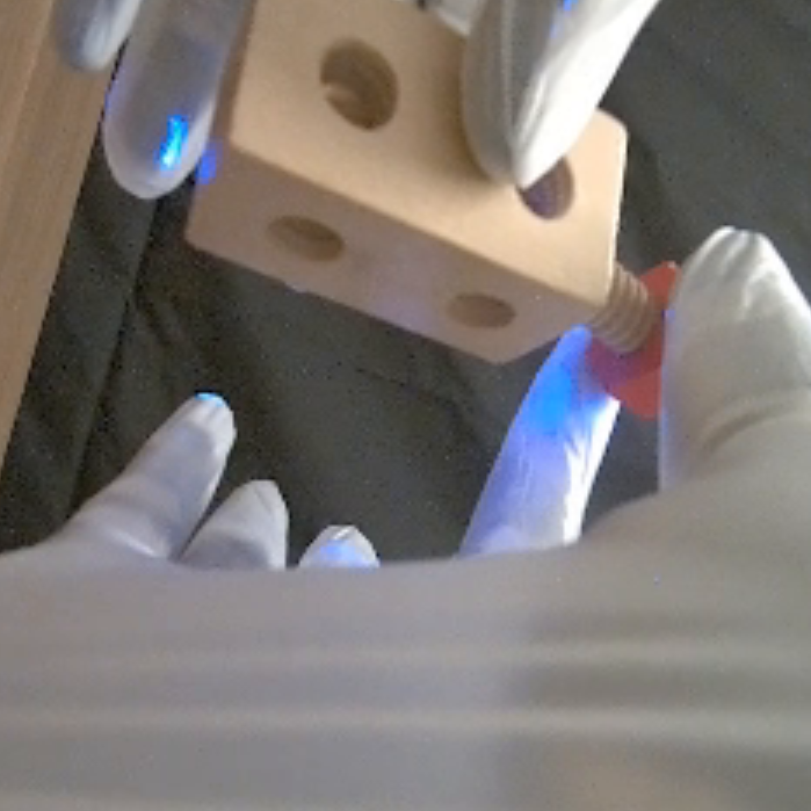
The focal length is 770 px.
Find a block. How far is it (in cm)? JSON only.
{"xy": [408, 161], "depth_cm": 11.6}
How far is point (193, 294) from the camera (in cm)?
58.7
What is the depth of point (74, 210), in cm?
55.2
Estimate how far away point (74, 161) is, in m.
0.52
